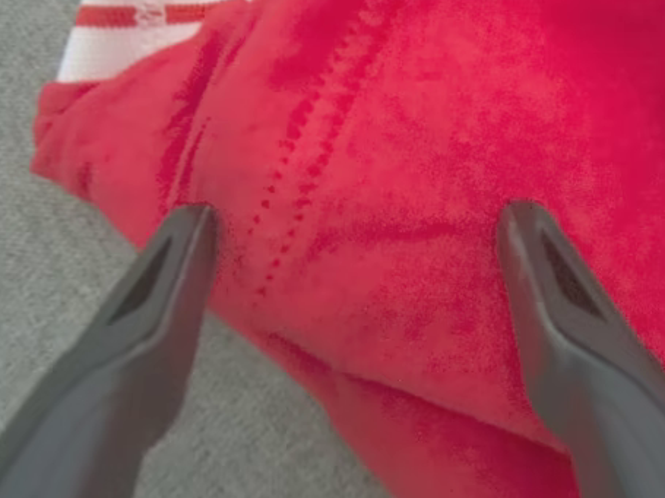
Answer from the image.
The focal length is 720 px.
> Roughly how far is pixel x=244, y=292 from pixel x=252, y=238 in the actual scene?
A string stretched from pixel x=244, y=292 to pixel x=252, y=238 would measure 0.9 cm.
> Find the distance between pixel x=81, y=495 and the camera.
The camera sees pixel x=81, y=495 at a depth of 7.0 cm.
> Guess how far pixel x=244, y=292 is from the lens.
The image puts pixel x=244, y=292 at a depth of 11.7 cm.
